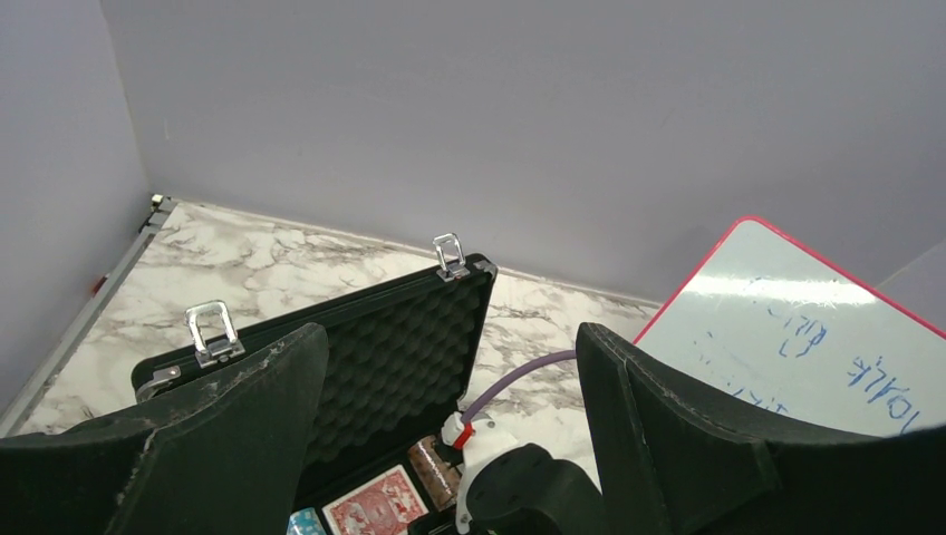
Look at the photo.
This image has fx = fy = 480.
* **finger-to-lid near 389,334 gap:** 30 cm
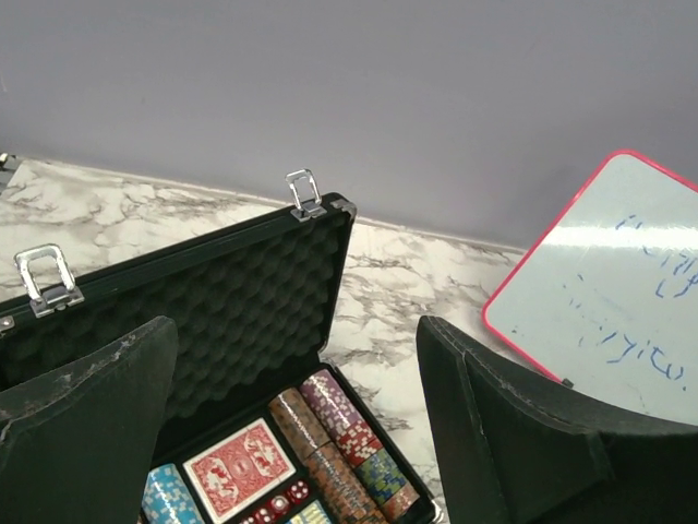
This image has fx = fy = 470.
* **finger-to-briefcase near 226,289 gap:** 25 cm
